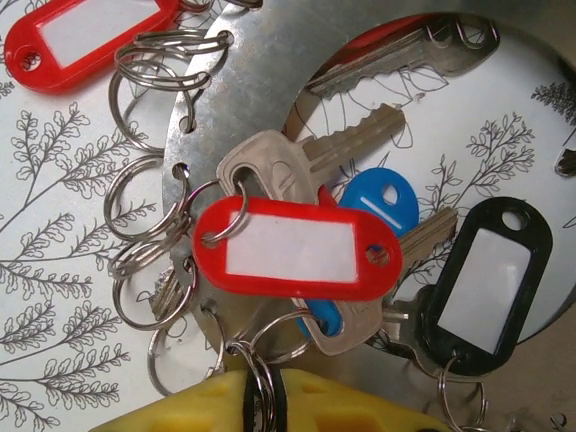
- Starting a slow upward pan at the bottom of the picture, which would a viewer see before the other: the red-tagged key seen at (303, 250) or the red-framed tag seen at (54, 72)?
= the red-tagged key
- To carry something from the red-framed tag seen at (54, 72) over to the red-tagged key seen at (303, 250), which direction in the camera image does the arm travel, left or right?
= right
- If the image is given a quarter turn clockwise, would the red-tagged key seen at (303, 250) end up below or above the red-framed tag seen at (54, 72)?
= below
